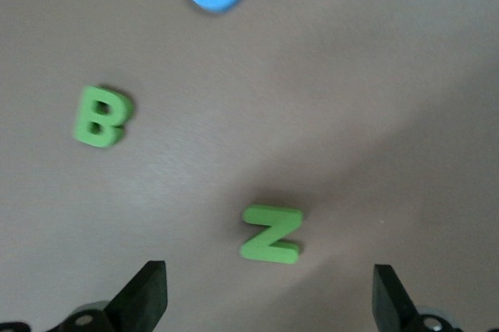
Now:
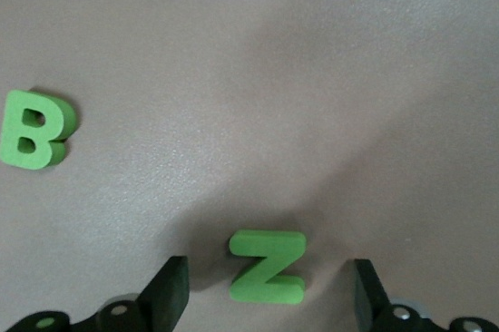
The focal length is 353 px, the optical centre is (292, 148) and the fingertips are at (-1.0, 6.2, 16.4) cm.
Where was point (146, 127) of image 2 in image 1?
[185, 120]
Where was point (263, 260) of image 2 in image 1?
[268, 228]
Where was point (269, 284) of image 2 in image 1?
[272, 247]
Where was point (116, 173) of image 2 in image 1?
[159, 154]
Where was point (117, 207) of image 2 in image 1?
[159, 180]
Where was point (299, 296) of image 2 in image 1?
[294, 258]
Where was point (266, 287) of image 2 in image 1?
[269, 249]
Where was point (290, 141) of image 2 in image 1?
[298, 138]
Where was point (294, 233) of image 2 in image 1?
[293, 210]
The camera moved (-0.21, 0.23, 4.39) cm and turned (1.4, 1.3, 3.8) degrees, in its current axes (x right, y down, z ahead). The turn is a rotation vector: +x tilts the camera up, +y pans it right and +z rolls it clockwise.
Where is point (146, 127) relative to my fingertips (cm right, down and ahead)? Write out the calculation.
Match in image 1: (185, 120)
Lens distortion: small
With the camera's turn undone = (185, 120) rotated by (-1.4, -1.3, -3.8) degrees = (175, 136)
Parallax in x = 175 − 146 = 29 px
Pixels from centre = 175 − 292 = -117 px
Depth = (focal length × move right − pixels from centre × move ahead) ÷ parallax = (353 × (-0.21) − (-117) × 4.39) ÷ 29 = (-74.13 − (-513.63)) ÷ 29 = 439.5 ÷ 29 = 15.2 cm
Right of the camera = (x − centre x) × depth ÷ focal length = (146 − 292) × 15.2 ÷ 353 = -6.3 cm
Down from the camera = (y − centre y) × depth ÷ focal length = (127 − 148) × 15.2 ÷ 353 = -0.9 cm
From the fingertips = (right, down, depth) − fingertips = (-6.3, -0.9, 15.2) − (-1.0, 6.2, 16.4) = (-5.3, -7.1, -1.2) cm
Between the fingers? no
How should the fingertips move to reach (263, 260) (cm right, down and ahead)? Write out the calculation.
Match in image 1: (268, 228)
Lens distortion: small
With the camera's turn undone = (268, 228) rotated by (-1.4, -1.3, -3.8) degrees = (265, 239)
Parallax in y = 239 − 260 = -21 px
Pixels from centre = 239 − 148 = 91 px
Depth = (focal length × move down − pixels from centre × move ahead) ÷ parallax = (353 × 0.23 − 91 × 4.39) ÷ (-21) = (81.19 − 399.49) ÷ (-21) = -318.3 ÷ (-21) = 15.2 cm
Right of the camera = (x − centre x) × depth ÷ focal length = (263 − 292) × 15.2 ÷ 353 = -1.2 cm
Down from the camera = (y − centre y) × depth ÷ focal length = (260 − 148) × 15.2 ÷ 353 = 4.8 cm
From the fingertips = (right, down, depth) − fingertips = (-1.2, 4.8, 15.2) − (-1.0, 6.2, 16.4) = (-0.2, -1.4, -1.2) cm
Between the fingers? maybe
